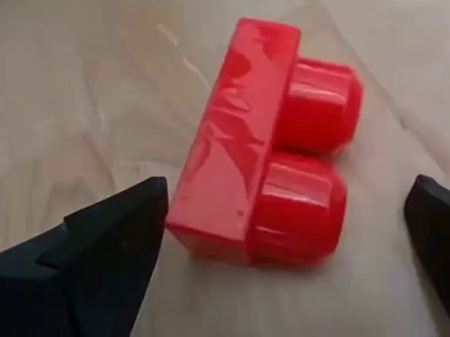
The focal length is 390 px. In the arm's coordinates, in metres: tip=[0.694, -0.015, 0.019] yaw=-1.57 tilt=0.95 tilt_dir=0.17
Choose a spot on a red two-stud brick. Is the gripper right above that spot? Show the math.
Red two-stud brick: pixel (265, 158)
Spot straight below the gripper: (292, 190)
Gap right in the image ≈ -0.004 m
Gap up in the image ≈ 0.002 m
Image right, in the arm's axes = (cos(yaw), sin(yaw)) = (cos(-1.57), sin(-1.57)) = (0.001, -1.000)
Image up, in the arm's axes = (-sin(yaw), cos(yaw)) = (1.000, 0.001)
Move = gap right × image right + gap up × image up = -0.004 × (0.001, -1.000) + 0.002 × (1.000, 0.001) = (0.002, 0.004) m
New position = tip + move = (0.694, -0.015) + (0.002, 0.004) = (0.696, -0.011) m
Length of the move = √(0.002² + 0.004²) = 0.004 m
Lined up (within 0.02 m)? 0.004 < 0.02, so yes
